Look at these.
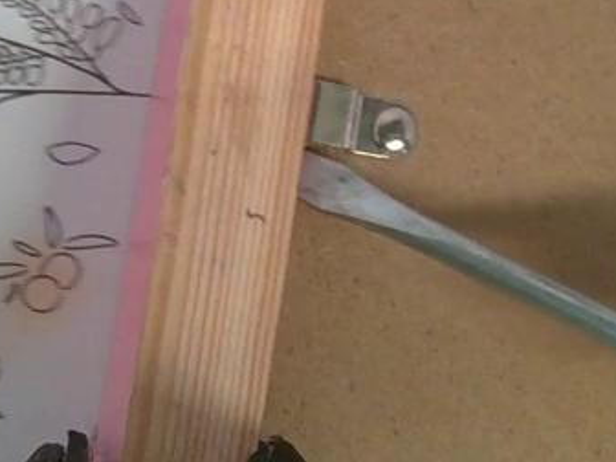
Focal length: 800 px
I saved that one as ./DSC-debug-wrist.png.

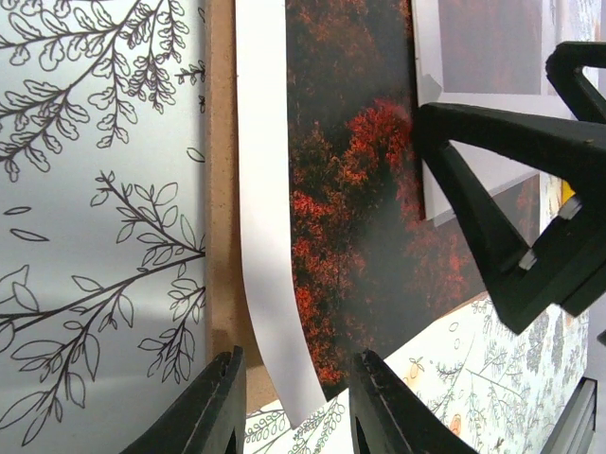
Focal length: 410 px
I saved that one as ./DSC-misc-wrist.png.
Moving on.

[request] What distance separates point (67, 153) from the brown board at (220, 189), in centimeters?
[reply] 3.4
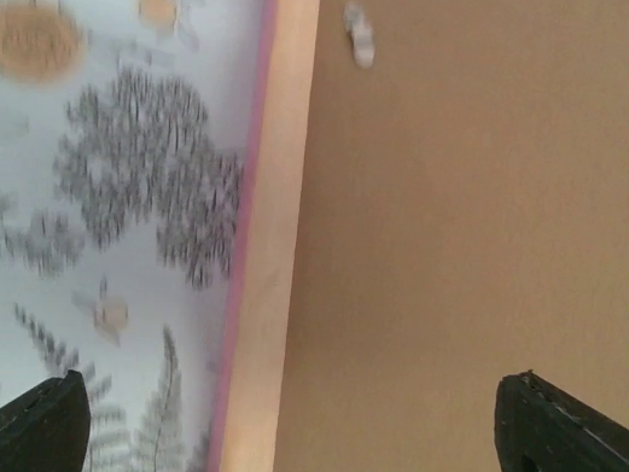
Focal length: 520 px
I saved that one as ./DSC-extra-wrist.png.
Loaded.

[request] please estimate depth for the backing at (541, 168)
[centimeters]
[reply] 22.0
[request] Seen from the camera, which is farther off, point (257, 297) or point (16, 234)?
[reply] point (257, 297)
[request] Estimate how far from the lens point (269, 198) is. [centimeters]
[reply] 17.6
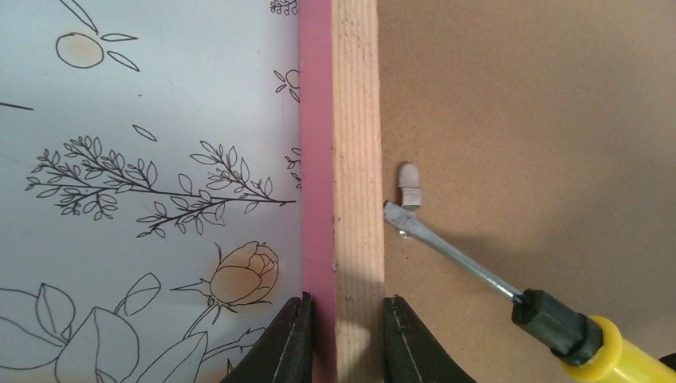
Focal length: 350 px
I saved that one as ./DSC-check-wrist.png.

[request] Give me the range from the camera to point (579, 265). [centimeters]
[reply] 15.9
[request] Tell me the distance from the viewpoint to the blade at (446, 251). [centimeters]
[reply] 11.6
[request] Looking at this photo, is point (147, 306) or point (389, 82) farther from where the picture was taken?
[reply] point (389, 82)
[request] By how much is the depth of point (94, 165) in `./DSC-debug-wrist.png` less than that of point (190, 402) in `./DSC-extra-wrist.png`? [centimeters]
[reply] 5.7
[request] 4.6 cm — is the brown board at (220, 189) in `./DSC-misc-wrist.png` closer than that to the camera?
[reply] nope
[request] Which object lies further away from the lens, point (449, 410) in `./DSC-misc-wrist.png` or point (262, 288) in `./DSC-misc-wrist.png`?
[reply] point (449, 410) in `./DSC-misc-wrist.png`
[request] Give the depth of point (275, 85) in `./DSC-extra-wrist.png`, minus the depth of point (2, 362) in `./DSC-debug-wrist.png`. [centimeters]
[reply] 8.4
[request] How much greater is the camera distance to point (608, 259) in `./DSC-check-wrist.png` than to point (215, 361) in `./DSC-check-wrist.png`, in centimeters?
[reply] 8.1
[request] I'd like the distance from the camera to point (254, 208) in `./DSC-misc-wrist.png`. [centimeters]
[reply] 10.0
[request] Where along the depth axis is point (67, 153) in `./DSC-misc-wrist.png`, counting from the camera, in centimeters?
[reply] 7.1
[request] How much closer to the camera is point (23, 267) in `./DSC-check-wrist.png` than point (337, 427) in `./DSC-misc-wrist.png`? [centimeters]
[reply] 6.6
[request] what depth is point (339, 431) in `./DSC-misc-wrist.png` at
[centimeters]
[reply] 13.8
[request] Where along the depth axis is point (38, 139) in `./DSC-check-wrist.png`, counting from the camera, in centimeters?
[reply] 7.2
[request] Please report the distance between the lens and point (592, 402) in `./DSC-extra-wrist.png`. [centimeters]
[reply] 20.9
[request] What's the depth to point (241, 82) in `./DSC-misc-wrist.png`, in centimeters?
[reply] 9.5
